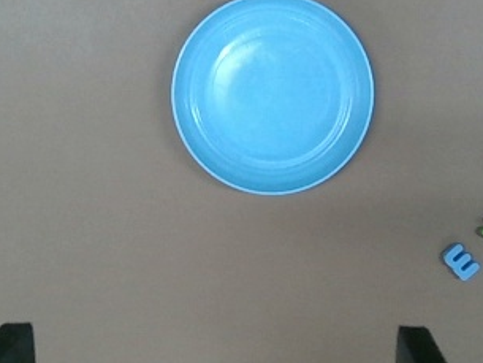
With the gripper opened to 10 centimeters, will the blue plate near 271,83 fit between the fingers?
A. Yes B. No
B
